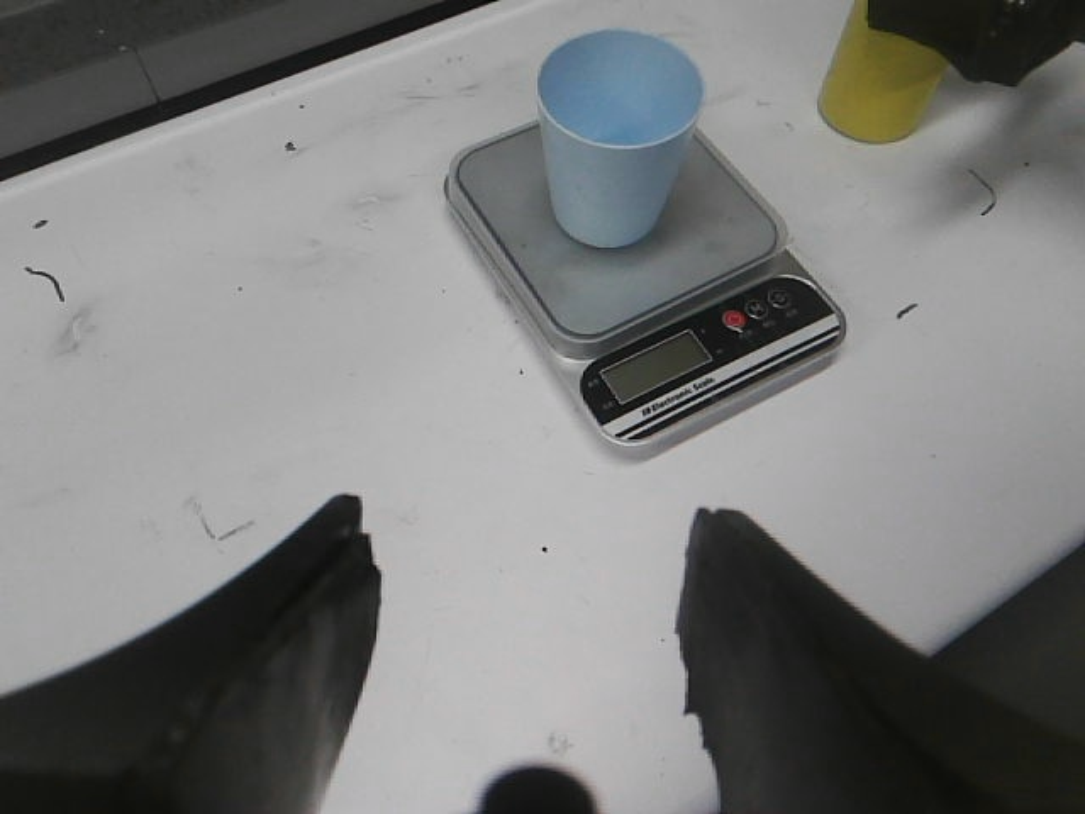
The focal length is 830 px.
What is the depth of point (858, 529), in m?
0.39
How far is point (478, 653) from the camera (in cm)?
35.8
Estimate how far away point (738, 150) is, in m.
0.52
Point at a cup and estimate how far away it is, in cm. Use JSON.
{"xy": [619, 92], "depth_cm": 40.5}
